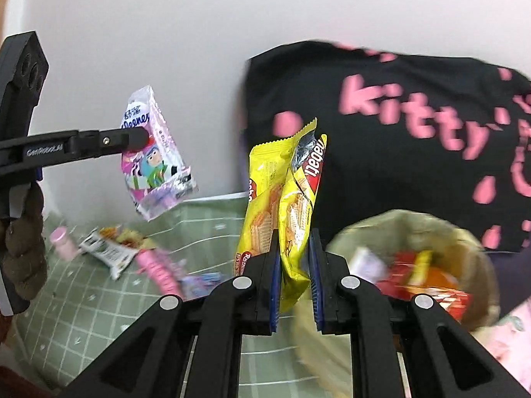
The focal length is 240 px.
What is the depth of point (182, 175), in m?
0.168
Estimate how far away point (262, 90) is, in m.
0.335
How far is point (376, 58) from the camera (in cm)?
35.0
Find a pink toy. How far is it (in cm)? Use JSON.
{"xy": [147, 258], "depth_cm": 36.1}
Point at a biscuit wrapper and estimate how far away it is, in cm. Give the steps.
Pixel: (297, 201)
Edges: (278, 219), (310, 223)
Span in the image = √((310 − 278)² + (223 − 219)²) = 32 px
Physical span ≈ 1.6 cm
Depth = focal length × physical span ÷ span in the image = 240 × 1.6 ÷ 32 = 12.0 cm
